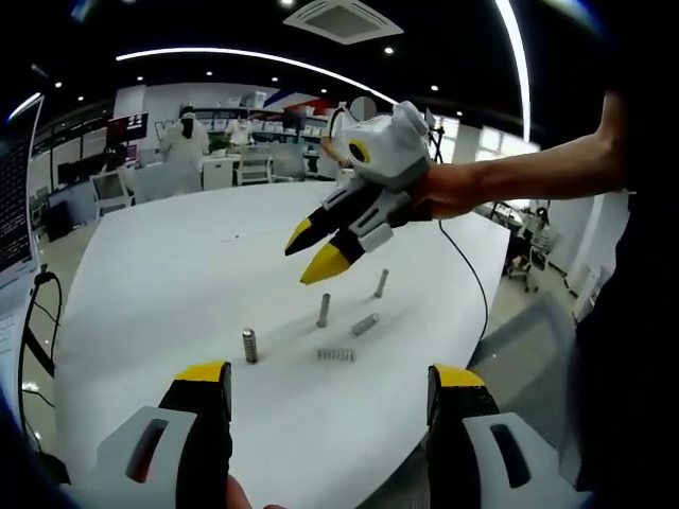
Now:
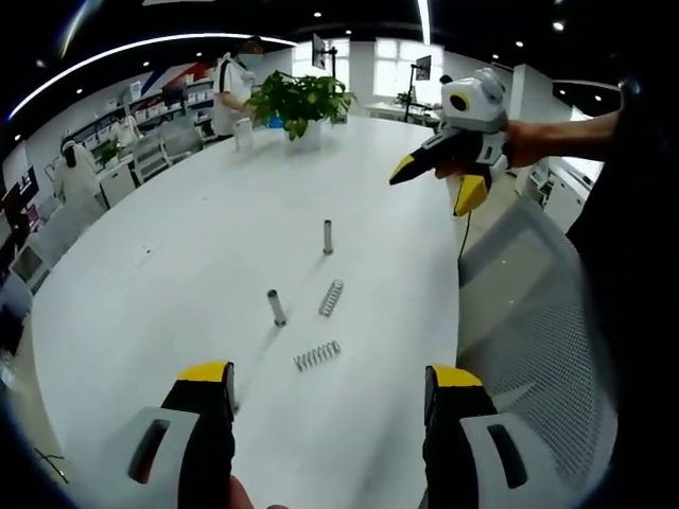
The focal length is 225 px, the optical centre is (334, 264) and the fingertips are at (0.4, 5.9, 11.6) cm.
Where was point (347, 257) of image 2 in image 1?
[392, 304]
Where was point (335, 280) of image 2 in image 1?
[374, 314]
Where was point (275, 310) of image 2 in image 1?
[322, 312]
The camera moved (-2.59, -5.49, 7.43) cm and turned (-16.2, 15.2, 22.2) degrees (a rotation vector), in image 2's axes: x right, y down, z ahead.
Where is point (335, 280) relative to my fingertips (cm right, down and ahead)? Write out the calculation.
Same point in image 1: (374, 314)
Lens distortion: small
Without the rotation = (374, 314) rotated by (16.2, -15.2, -22.2) degrees = (318, 244)
Parallax in y = 244 − 280 = -36 px
Pixels from centre = 244 − 264 = -20 px
Depth = (focal length × move down − pixels from centre × move ahead) / parallax = (225 × (-5.49) − (-20) × 7.43) / (-36) = (-1235.25 − (-148.6)) / (-36) = -1086.65 / (-36) = 30.2 cm
Right of the camera = (x − centre x) × depth / focal length = (335 − 334) × 30.2 / 225 = 0.1 cm
Down from the camera = (y − centre y) × depth / focal length = (280 − 264) × 30.2 / 225 = 2.1 cm
From the fingertips = (right, down, depth) − fingertips = (0.1, 2.1, 30.2) − (0.4, 5.9, 11.6) = (-0.3, -3.8, 18.6) cm
Between the fingers? no
